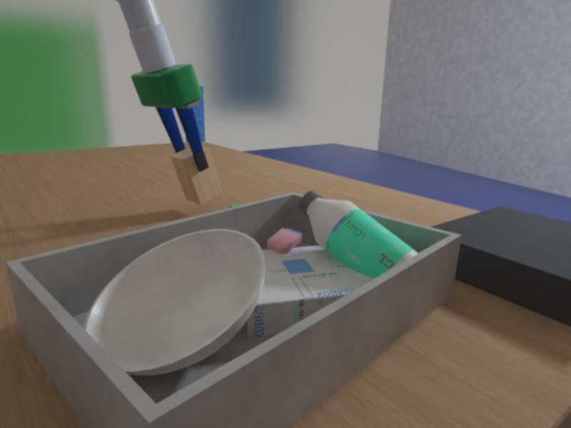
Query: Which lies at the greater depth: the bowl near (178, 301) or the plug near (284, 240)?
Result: the plug
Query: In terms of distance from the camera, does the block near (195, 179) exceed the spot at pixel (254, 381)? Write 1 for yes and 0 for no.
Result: 1
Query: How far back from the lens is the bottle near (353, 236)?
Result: about 44.3 cm
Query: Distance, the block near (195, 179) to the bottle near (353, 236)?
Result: about 37.4 cm
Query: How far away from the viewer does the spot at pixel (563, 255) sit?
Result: about 47.4 cm
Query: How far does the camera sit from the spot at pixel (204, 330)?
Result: about 36.5 cm
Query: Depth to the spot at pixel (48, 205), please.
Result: about 80.1 cm
